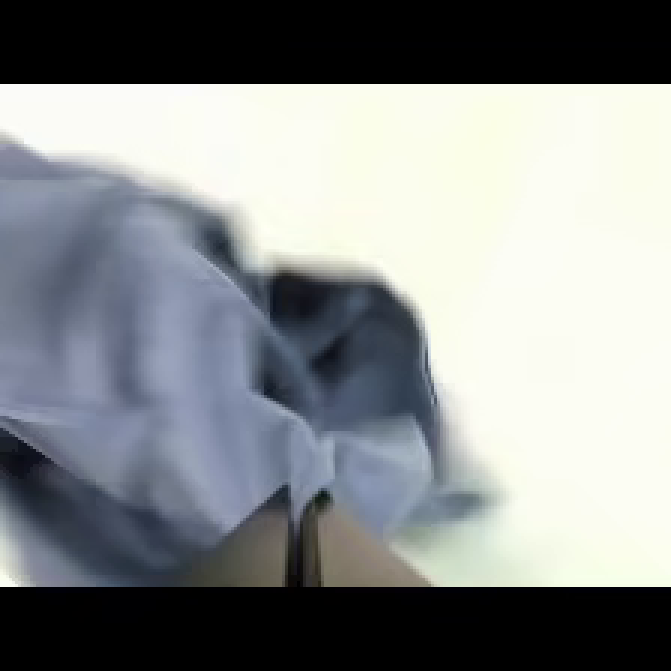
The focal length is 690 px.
The actual distance between the spot at pixel column 504, row 151 and the spot at pixel column 495, row 543 is close to 0.21 m.
The estimated depth of the spot at pixel column 561, row 235 from the camera is 0.35 m.
The estimated depth of the spot at pixel column 495, row 301 from the camera is 0.37 m.
The depth of the spot at pixel column 612, row 432 is 0.34 m.
A string stretched from the spot at pixel column 561, row 235 to the spot at pixel column 612, row 432 would measure 0.10 m.
The camera sees the spot at pixel column 495, row 543 at a depth of 0.36 m.
